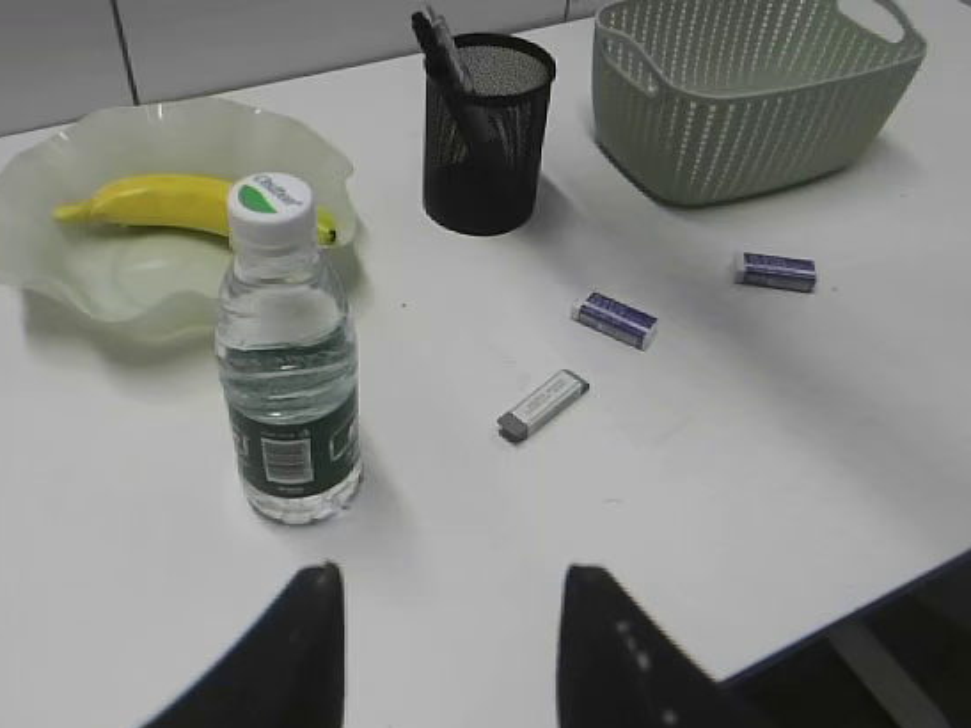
Ignore everything else; how wide is the bottle located at <286, 364>? Answer in centimetres. Leave out the unit.
Answer:
5.5
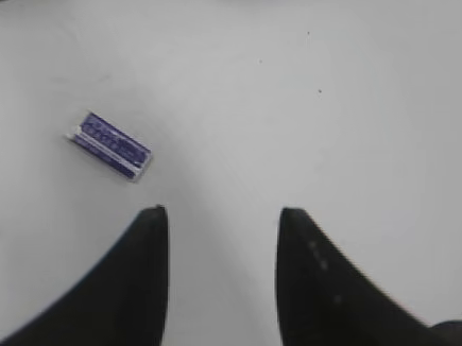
Ignore everything else; how wide is the eraser located at <110, 146>? Answer in centimetres. Leave out the unit.
Answer:
2.0
